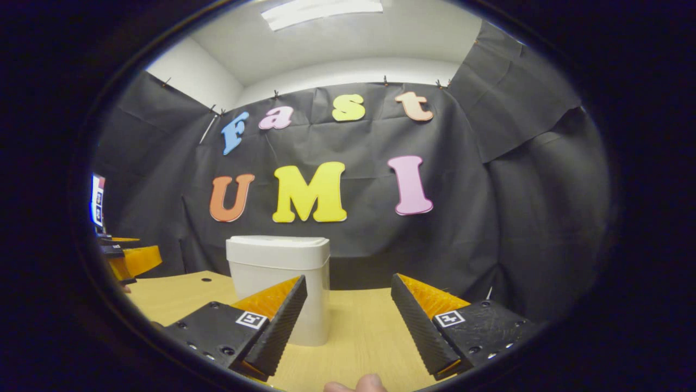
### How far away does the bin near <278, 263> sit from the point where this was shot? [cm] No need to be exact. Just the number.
26

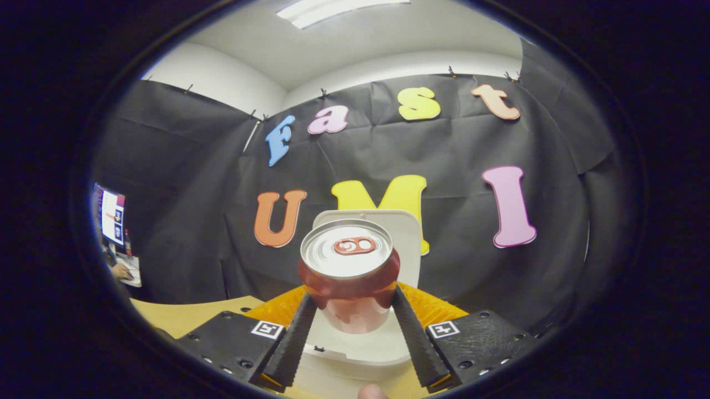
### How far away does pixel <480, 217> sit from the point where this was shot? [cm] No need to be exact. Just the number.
45

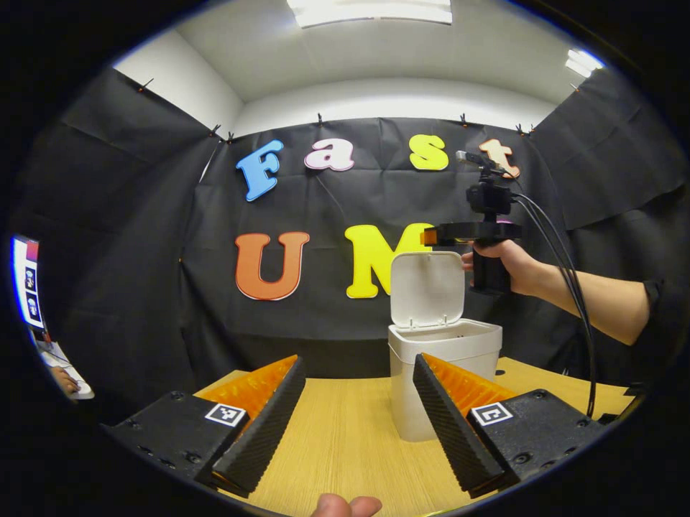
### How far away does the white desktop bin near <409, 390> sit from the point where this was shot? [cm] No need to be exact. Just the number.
30

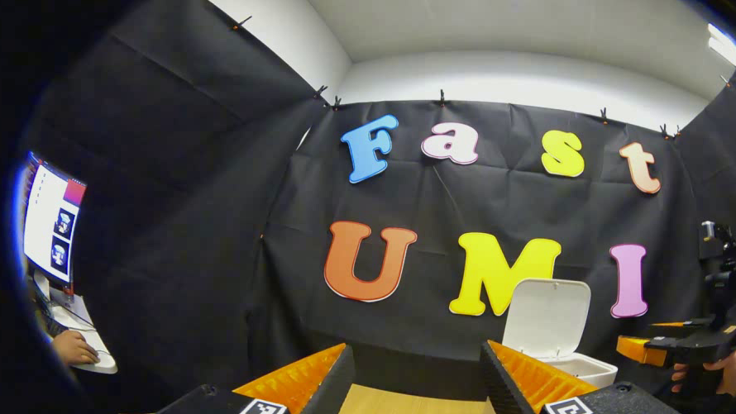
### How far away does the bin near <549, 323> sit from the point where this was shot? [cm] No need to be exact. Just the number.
37

